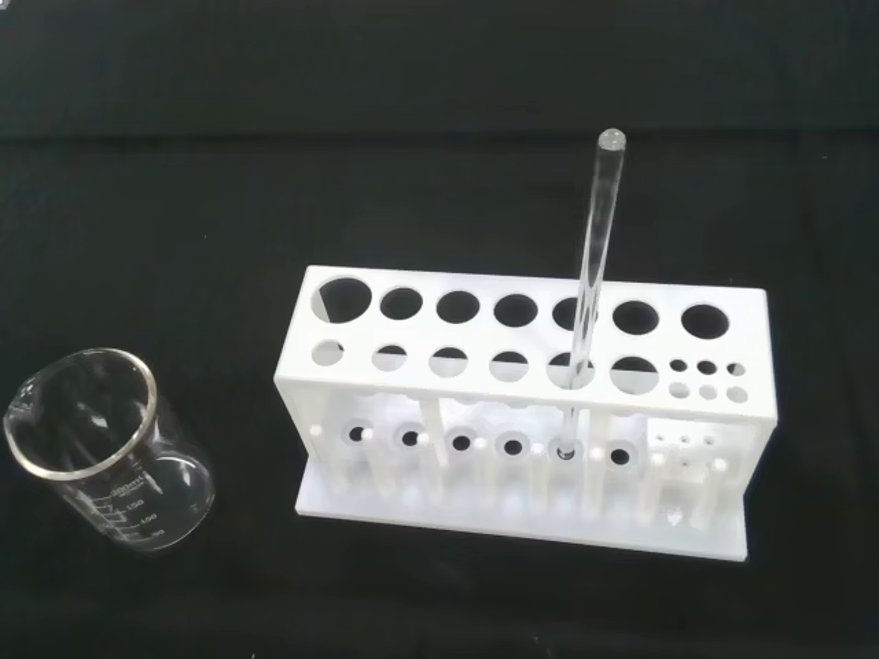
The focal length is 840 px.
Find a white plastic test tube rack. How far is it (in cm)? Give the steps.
Pixel: (419, 380)
Edge pixels: (285, 400), (773, 426)
Size in pixels = sqrt((773 - 285)^2 + (426 - 400)^2) = 489 px
True size: about 22.5 cm
Depth = focal length * true size / size in pixels = 840 * 22.5 / 489 = 38.7 cm
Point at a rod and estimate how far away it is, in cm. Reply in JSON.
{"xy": [611, 140], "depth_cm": 24.2}
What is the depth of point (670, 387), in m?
0.378
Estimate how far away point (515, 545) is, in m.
0.430
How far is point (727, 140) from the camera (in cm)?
58.8
